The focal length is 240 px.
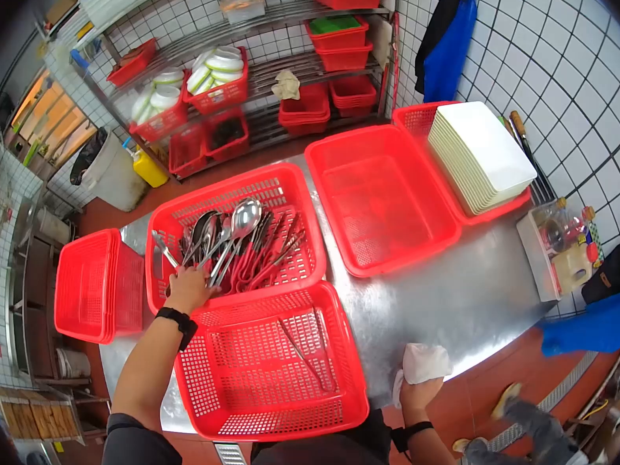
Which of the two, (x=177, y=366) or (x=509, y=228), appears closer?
(x=177, y=366)

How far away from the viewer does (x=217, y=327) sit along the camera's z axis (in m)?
0.607

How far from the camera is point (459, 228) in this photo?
20.24 inches

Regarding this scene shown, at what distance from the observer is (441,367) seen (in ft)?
1.386

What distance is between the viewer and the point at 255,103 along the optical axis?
1.795 metres

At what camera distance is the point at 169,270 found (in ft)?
1.926

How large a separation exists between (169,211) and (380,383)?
74.1 cm

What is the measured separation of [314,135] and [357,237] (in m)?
1.529

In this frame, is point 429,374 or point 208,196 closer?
point 429,374

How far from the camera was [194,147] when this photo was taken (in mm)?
1961

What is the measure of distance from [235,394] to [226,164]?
5.728 ft

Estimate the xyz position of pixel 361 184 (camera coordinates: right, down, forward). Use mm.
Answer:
(156, -145, 717)

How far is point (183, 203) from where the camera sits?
2.007 ft

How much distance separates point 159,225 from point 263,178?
1.187 ft

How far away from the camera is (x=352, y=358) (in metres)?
0.431

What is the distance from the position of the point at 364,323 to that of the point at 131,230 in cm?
89.1

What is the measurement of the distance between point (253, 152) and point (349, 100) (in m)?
0.863

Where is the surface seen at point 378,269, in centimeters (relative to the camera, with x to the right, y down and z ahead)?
(15.0, 8.0, 51.4)

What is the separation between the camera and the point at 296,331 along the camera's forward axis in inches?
22.96

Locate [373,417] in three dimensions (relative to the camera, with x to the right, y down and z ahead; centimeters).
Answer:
(21.0, 62.0, 62.0)
